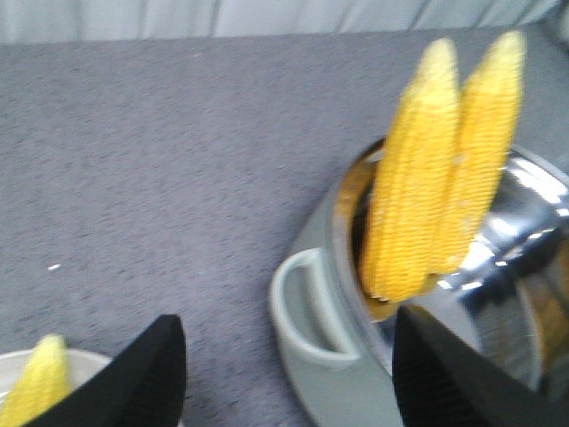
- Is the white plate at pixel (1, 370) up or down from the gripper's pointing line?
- Move the gripper down.
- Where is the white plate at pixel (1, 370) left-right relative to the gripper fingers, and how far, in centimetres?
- Close to 17.9 centimetres left.
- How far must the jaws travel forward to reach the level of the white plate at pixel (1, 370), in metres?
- 0.162 metres more.
